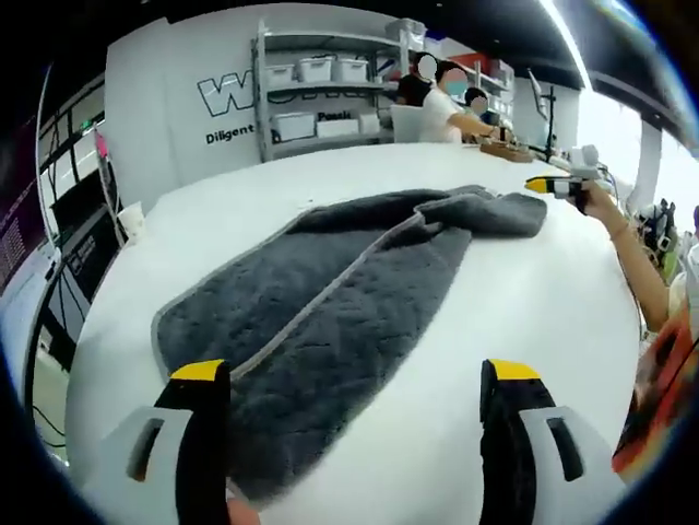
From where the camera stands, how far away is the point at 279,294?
0.221m

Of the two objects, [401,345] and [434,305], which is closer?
[401,345]

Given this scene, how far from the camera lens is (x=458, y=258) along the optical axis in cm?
26.1

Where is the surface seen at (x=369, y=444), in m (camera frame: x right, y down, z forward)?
(0.010, 0.116, 0.113)

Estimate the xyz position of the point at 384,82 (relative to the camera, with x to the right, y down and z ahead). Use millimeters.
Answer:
(414, -2416, 2413)

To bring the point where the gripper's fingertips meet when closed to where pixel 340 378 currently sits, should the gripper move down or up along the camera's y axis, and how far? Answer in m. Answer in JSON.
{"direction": "down", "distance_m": 0.031}

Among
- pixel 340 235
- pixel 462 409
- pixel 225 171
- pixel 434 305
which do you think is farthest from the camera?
pixel 225 171

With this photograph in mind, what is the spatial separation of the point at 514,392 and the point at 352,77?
2.438 metres

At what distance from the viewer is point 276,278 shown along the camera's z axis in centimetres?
24.2

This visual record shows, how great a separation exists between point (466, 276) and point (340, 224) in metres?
0.183

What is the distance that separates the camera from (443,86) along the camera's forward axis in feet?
3.938

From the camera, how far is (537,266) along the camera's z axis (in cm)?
24.6

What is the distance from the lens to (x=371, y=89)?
2343mm

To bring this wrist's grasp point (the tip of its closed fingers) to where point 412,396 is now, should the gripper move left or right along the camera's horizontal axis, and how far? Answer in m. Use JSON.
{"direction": "right", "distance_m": 0.043}

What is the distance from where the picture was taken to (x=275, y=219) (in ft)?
1.247

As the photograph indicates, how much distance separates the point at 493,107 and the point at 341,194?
4166mm

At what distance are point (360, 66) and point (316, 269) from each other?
2.356 m

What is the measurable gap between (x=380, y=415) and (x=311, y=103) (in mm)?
2866

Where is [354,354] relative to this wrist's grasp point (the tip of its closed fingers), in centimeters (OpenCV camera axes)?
(0.3, 1.7, 3.5)

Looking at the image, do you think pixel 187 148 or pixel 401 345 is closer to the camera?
pixel 401 345

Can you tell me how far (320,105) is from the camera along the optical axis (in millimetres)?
2249

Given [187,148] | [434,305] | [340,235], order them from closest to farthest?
[434,305] → [340,235] → [187,148]

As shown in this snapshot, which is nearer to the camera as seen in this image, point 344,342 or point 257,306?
point 344,342

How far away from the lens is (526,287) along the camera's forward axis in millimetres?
217

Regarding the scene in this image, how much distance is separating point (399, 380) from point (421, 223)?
0.619ft

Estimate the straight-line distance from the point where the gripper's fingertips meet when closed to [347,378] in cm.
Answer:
3.9

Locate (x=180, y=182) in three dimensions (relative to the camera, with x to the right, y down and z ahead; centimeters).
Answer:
(-181.8, -83.6, 181.3)
